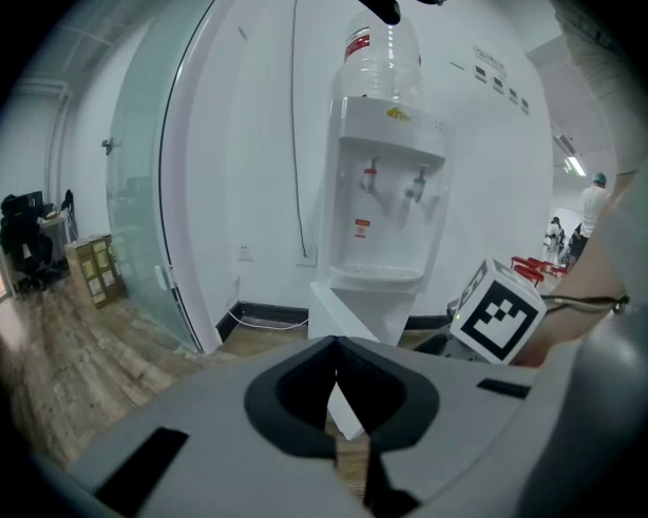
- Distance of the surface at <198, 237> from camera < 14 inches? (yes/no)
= no
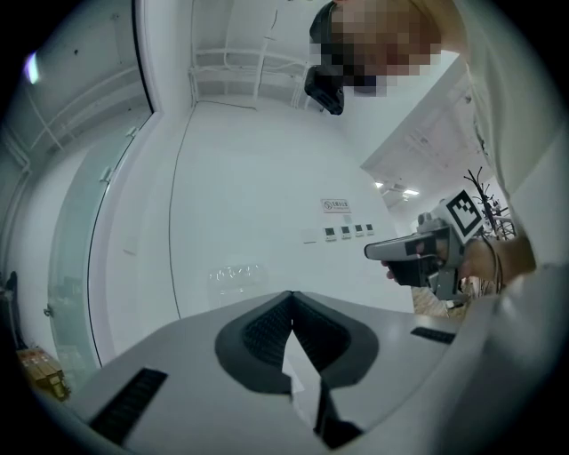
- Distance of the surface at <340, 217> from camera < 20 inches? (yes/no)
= no
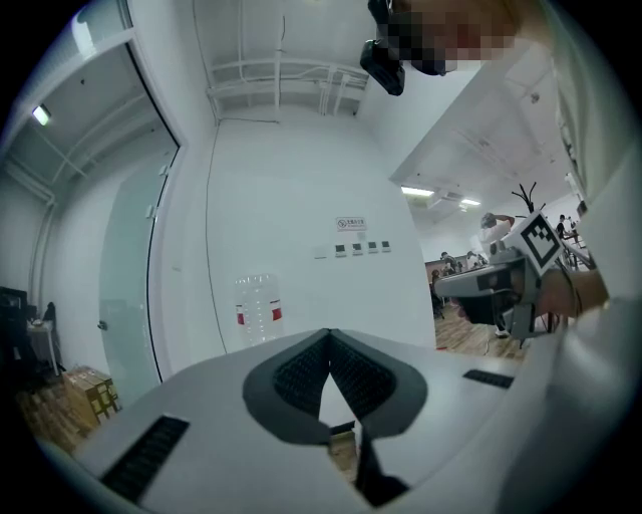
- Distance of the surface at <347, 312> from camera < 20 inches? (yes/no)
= no
